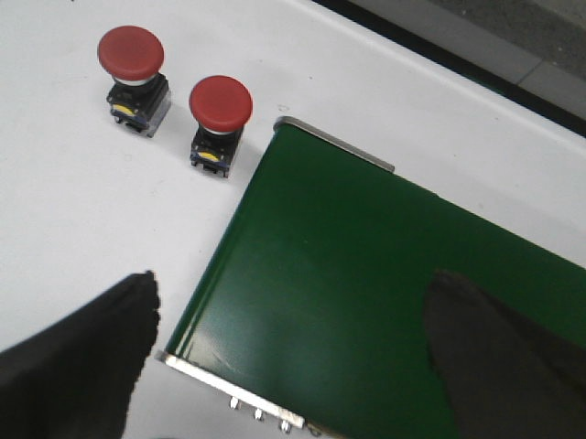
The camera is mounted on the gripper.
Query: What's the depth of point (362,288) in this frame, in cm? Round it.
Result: Roughly 26 cm.
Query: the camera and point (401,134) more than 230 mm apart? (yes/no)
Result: Yes
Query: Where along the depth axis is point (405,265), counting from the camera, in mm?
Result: I'd say 267 mm.
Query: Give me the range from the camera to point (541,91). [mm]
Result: 408 mm or so.
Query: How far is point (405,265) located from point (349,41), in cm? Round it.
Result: Roughly 23 cm in a straight line.
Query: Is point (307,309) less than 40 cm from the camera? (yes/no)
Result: Yes
